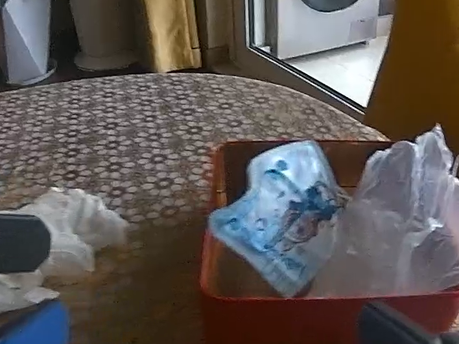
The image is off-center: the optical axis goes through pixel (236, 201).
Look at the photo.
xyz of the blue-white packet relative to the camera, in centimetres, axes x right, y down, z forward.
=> [4.4, 2.3, 35.1]
